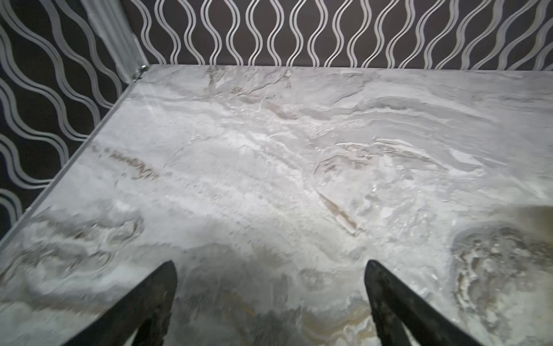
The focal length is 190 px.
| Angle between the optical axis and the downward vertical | 39° |
